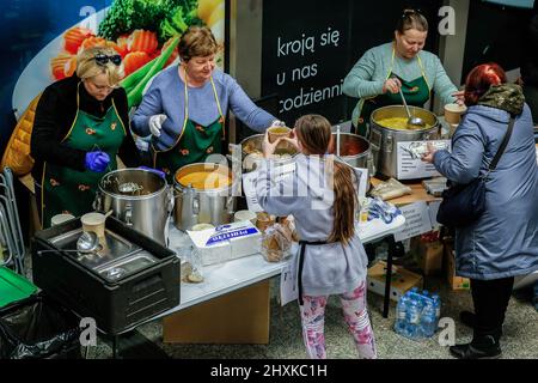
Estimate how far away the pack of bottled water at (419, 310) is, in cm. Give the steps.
Opposite edges: (417, 287), (417, 339)
Real size ≈ 28.2 cm
Apparent size = 339 − 287 = 52 px
Focal length ≈ 840 px
Depth = focal length × real size / apparent size = 840 × 28.2 / 52 = 455.5 cm
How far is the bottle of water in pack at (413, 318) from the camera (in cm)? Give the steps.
Opposite edges: (414, 298), (411, 338)
Real size ≈ 21.5 cm
Apparent size = √((414 − 411)² + (338 − 298)²) = 40 px
Depth = focal length × real size / apparent size = 840 × 21.5 / 40 = 451.5 cm
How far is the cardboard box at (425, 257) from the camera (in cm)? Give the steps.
Opposite edges: (427, 233), (427, 275)
Real size ≈ 25.4 cm
Apparent size = 275 − 233 = 42 px
Depth = focal length × real size / apparent size = 840 × 25.4 / 42 = 508.0 cm
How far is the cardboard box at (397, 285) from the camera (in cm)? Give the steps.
Opposite edges: (370, 267), (418, 286)
Real size ≈ 30.5 cm
Apparent size = √((418 − 370)² + (286 − 267)²) = 52 px
Depth = focal length × real size / apparent size = 840 × 30.5 / 52 = 492.7 cm
